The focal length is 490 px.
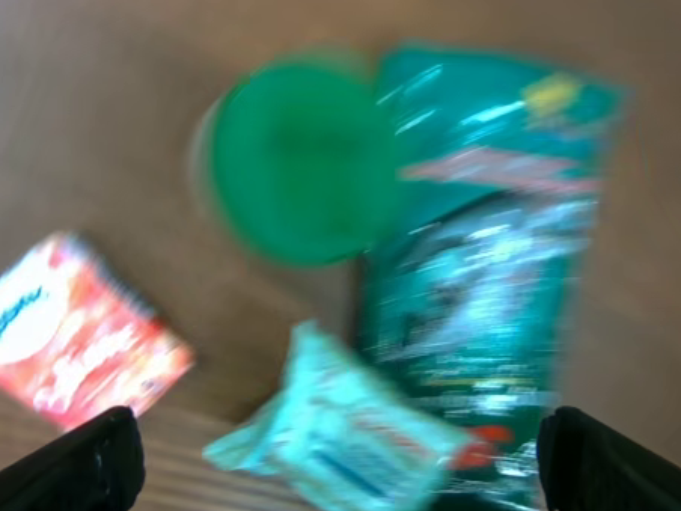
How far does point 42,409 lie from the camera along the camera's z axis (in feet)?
0.619

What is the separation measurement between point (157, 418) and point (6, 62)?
162mm

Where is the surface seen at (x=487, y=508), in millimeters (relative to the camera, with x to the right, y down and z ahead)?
(90, 155, 295)

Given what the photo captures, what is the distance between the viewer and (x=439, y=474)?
0.247 m

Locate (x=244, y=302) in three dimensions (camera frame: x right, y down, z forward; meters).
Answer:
(-0.046, 0.023, 0.238)

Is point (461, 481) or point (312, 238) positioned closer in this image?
point (312, 238)

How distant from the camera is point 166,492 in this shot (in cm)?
23.7

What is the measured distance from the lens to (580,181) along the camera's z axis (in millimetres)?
274

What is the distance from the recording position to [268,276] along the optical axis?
0.240 metres

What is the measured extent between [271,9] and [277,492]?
0.241m

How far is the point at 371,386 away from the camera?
0.767ft

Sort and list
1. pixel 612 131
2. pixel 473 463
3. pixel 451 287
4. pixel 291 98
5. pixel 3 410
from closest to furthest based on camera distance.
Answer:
pixel 291 98 < pixel 3 410 < pixel 451 287 < pixel 473 463 < pixel 612 131

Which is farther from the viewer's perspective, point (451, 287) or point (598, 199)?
point (598, 199)

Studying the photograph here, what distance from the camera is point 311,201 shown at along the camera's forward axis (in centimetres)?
15.7

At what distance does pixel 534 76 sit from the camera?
254 mm

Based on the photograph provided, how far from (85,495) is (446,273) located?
0.678ft

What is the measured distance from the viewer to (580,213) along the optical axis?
279 millimetres

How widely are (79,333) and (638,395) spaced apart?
0.374 m

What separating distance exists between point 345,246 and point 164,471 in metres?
0.156

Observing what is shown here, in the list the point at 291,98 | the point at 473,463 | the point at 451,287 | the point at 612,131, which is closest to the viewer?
the point at 291,98

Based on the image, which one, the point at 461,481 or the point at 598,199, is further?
the point at 598,199

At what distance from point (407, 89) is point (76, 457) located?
0.689 ft

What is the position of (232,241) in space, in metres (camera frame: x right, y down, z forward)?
(-0.051, -0.006, 0.232)
